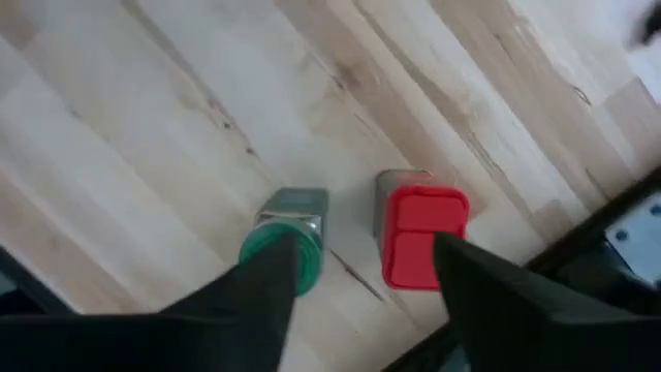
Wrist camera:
Q1. Turn the image upside down: which of the green-lidded jar or the green lid would now appear lower?
A) the green-lidded jar
B) the green lid
A1. A

Q2. Working up from the photo's lower edge, would the green lid be met later than the green-lidded jar?
A) no
B) yes
A2. A

